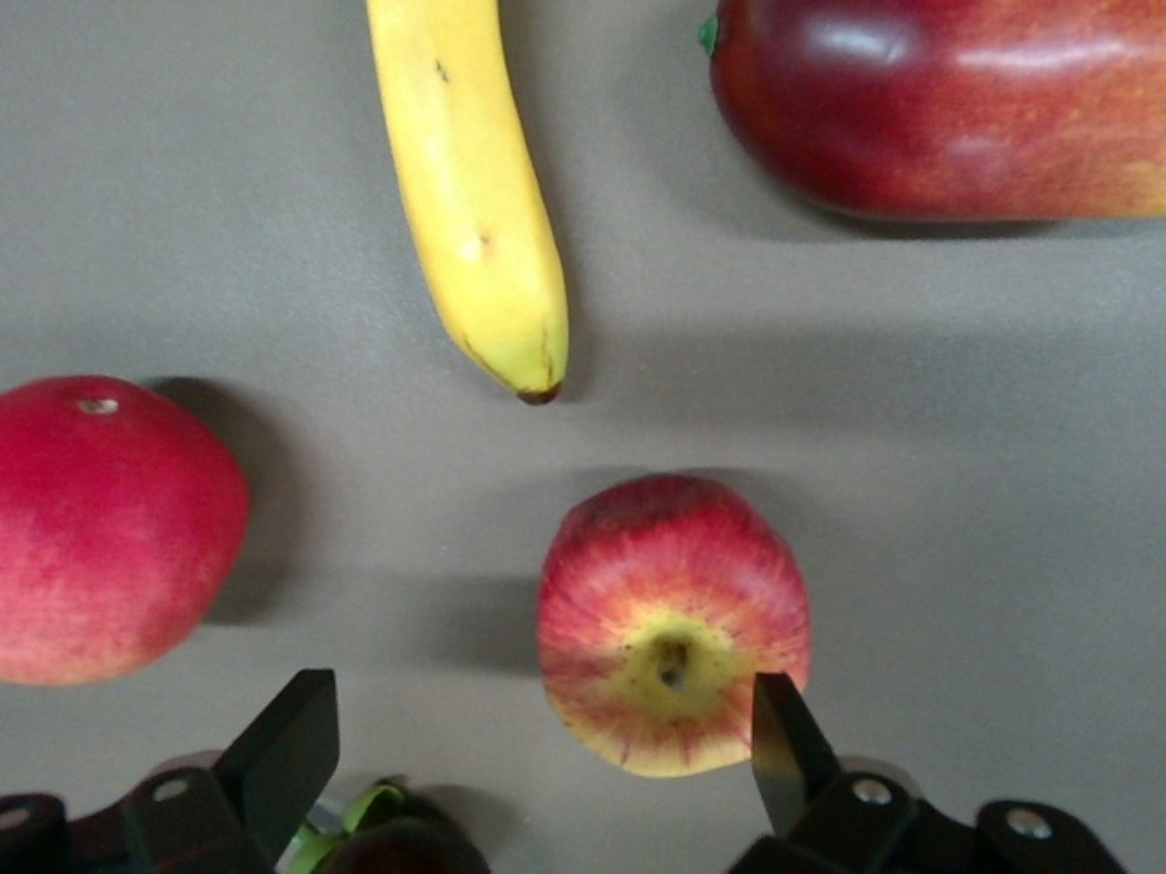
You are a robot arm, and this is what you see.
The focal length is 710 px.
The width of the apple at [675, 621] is 6.3 cm.
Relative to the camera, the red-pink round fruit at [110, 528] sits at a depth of 16.2 cm.
